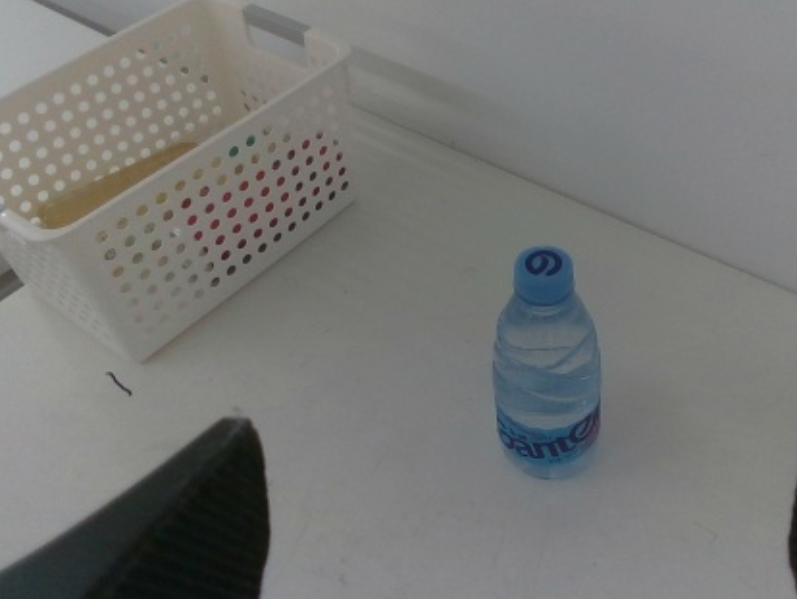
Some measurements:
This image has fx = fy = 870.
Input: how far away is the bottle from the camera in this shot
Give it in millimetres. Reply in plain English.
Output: The camera is 467 millimeters from the bottle.
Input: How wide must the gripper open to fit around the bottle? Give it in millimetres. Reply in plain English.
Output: 59 millimeters wide.
